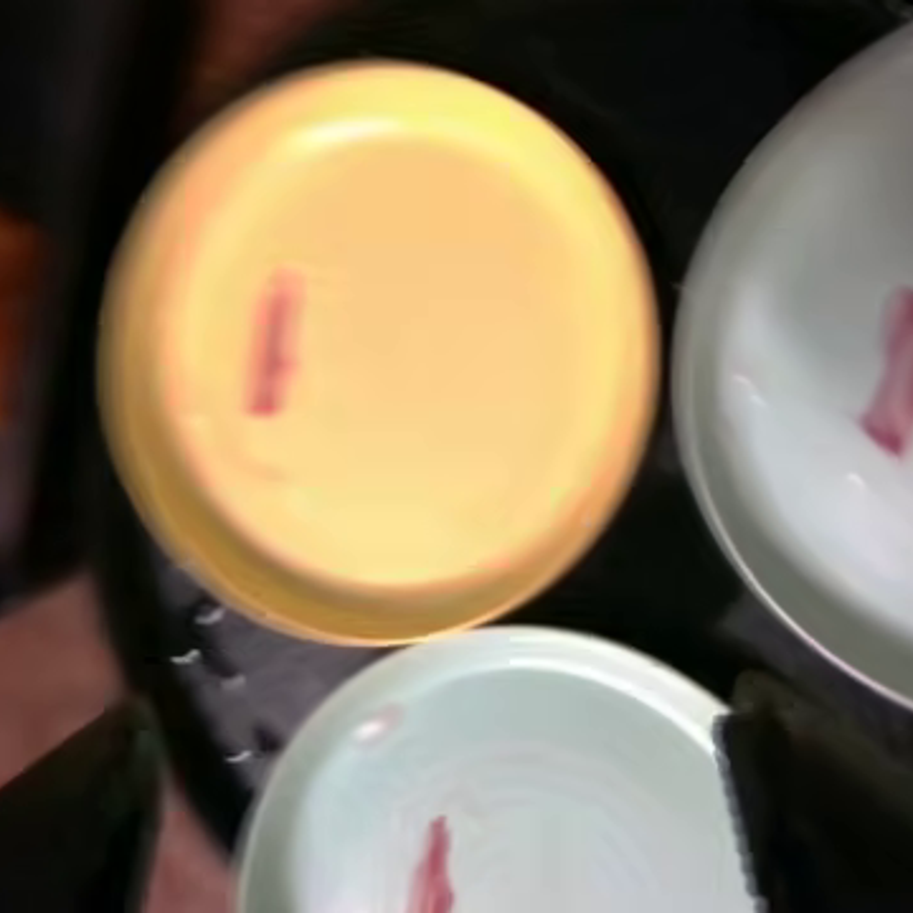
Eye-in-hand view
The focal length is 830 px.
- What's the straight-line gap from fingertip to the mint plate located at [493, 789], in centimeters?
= 18.8
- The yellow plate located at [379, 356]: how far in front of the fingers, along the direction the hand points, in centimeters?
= 19.7
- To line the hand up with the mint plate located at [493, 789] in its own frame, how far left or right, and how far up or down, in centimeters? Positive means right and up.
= 2.3, -13.8
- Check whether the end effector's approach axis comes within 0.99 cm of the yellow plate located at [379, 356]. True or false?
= False.
